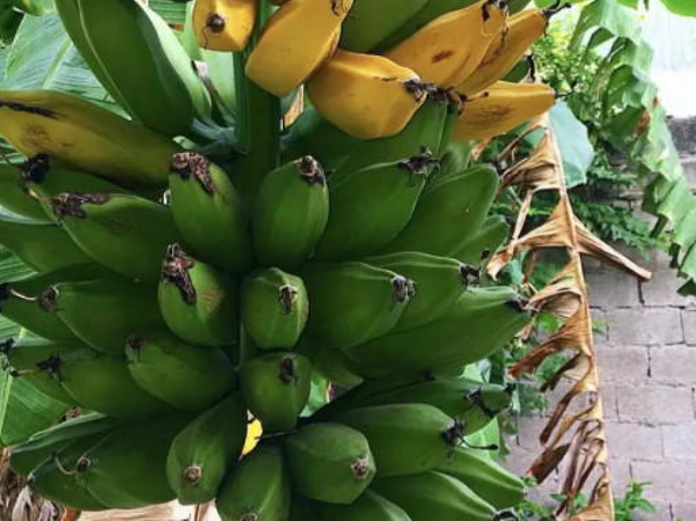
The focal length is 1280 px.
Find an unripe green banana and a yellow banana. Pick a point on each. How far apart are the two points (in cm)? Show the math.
Unripe green banana: pixel (432, 394), depth ~ 84.4 cm
Yellow banana: pixel (77, 134), depth ~ 82.6 cm
Difference across the image ~ 28.7 cm
Depth difference = 84.4 - 82.6 = 1.8 cm
Straight-line distance = sqrt(difference across the image**2 + depth difference**2) = sqrt(28.7**2 + 1.8**2) = 28.8 cm
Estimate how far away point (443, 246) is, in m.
0.86
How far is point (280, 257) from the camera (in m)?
0.81
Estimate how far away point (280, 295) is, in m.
0.76
